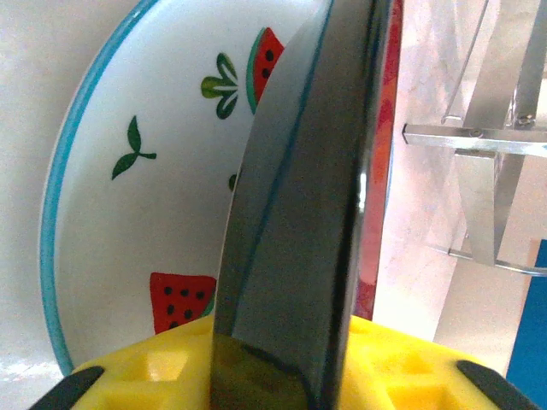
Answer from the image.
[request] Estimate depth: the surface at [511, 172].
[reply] 583 millimeters, roughly.
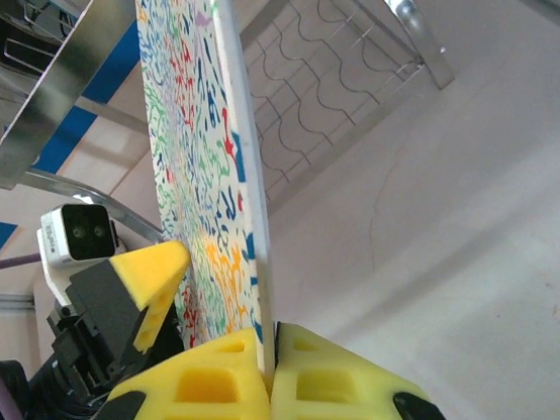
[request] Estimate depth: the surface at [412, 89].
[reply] 491 millimeters, roughly.
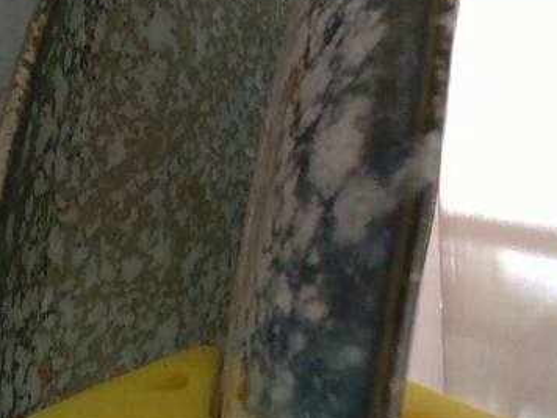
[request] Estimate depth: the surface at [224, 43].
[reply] 152 millimeters, roughly.
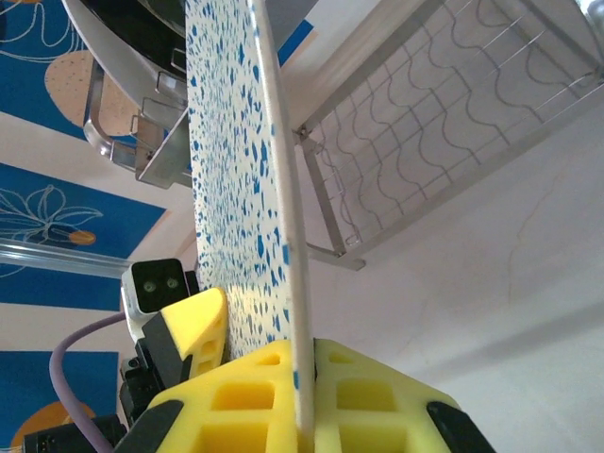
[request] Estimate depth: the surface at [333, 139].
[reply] 652 millimeters, roughly.
